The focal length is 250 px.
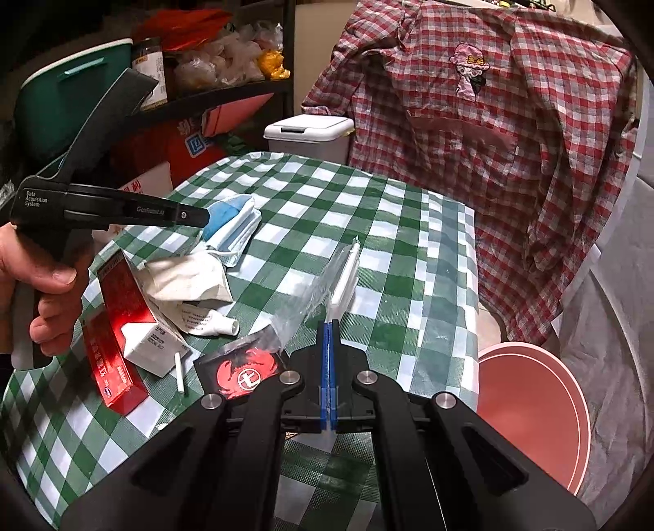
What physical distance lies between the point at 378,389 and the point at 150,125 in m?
0.491

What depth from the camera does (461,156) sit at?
510mm

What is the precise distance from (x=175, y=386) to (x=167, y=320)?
53mm

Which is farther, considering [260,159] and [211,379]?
[260,159]

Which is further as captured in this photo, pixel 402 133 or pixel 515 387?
pixel 402 133

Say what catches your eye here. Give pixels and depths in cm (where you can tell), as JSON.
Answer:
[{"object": "mask", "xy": [239, 229], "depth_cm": 25.1}, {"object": "white lidded bin", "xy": [309, 131], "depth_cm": 53.3}, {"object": "red crab logo", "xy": [245, 370], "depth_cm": 16.7}, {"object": "clear plastic wrapper", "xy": [341, 278]}, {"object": "white tube", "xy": [213, 325], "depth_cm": 18.6}, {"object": "red round basin", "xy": [531, 409]}]

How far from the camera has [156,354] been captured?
14.1 cm

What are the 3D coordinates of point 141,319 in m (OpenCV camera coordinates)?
(-0.126, 0.035, 0.135)

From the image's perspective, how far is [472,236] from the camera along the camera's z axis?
12.31 inches

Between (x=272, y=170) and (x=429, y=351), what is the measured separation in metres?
0.375

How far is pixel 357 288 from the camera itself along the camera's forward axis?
23.0cm

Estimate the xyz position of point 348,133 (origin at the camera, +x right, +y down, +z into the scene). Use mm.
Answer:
(61, -377, 631)

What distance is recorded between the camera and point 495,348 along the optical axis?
0.216m

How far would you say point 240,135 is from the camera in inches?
27.05

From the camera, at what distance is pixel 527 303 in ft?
1.466

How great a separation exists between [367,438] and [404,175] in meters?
0.715

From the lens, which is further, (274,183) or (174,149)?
(174,149)

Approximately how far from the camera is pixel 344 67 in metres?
0.533
